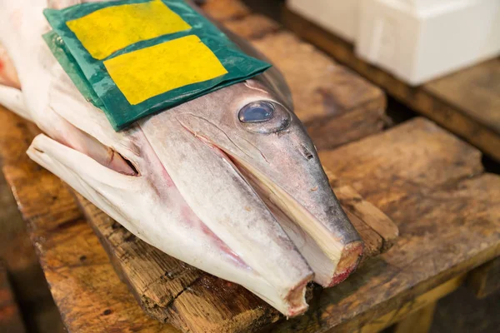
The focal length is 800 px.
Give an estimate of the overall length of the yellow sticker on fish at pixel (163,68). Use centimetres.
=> About 14.0 cm
